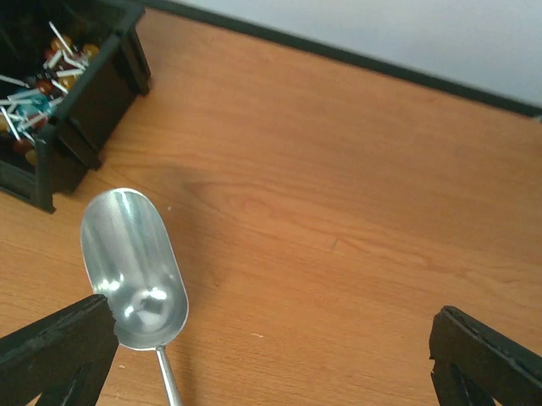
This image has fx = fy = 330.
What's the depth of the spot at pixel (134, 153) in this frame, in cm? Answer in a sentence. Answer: Along the camera's viewing axis, the spot at pixel (134, 153) is 31.4 cm out.
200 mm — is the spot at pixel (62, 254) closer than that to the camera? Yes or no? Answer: No
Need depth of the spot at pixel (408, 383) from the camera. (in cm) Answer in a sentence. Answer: Along the camera's viewing axis, the spot at pixel (408, 383) is 26.7 cm out.
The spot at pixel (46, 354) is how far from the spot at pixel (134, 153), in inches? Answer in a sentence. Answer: The actual distance between the spot at pixel (134, 153) and the spot at pixel (46, 354) is close to 10.7 in.
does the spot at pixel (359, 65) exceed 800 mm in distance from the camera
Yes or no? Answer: No
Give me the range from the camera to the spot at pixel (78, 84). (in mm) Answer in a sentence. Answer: In camera coordinates, the spot at pixel (78, 84) has a depth of 245 mm.
